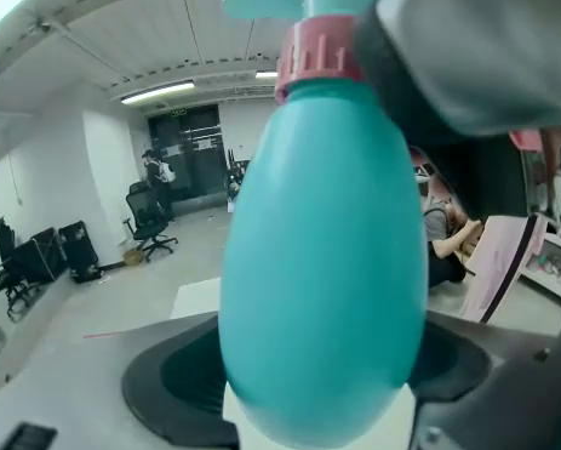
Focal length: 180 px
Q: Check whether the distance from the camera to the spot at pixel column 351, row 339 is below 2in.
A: No.
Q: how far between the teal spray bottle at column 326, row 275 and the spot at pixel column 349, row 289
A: Around 0.5in.
